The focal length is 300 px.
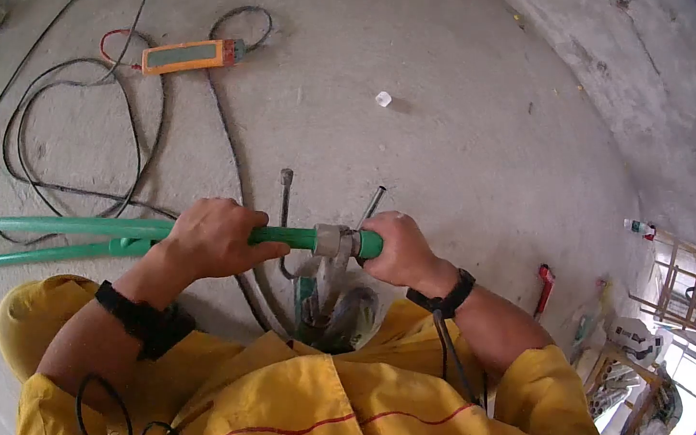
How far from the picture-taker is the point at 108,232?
0.424 m

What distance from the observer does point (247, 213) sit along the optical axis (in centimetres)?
31.4

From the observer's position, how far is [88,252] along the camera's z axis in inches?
16.53

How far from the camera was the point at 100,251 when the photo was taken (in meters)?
0.427

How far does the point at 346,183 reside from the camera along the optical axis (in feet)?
1.932

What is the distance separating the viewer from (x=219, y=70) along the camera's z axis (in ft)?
1.566

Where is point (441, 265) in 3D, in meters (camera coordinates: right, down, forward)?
(0.120, 0.059, 0.360)

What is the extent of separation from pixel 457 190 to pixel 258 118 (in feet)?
1.565

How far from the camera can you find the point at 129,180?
0.445m

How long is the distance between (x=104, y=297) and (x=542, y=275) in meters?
1.097

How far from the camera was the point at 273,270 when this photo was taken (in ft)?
1.845

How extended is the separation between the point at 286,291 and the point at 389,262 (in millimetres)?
294

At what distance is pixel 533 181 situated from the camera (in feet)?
2.515

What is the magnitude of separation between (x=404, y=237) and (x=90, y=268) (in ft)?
1.974

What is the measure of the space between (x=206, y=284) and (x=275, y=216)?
19.8cm

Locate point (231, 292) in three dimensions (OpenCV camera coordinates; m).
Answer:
(-0.233, 0.149, 0.548)

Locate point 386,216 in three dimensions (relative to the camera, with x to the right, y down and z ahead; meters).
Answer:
(0.049, -0.002, 0.378)
